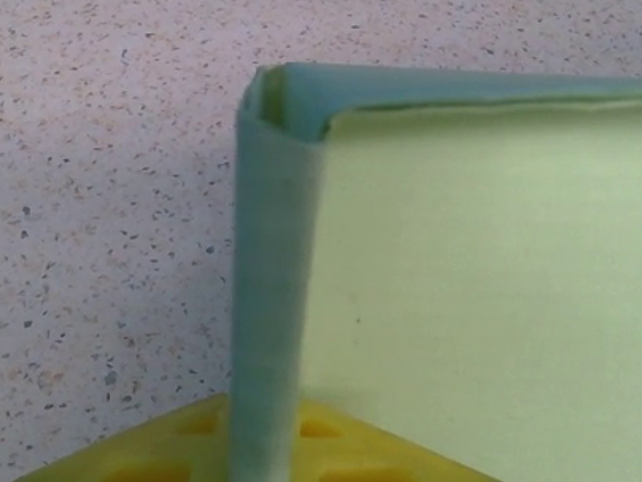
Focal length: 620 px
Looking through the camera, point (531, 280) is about nine centimetres away.
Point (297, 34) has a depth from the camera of thirty-two centimetres.
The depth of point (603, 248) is nine centimetres.
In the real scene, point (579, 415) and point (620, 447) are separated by one centimetre, point to point.
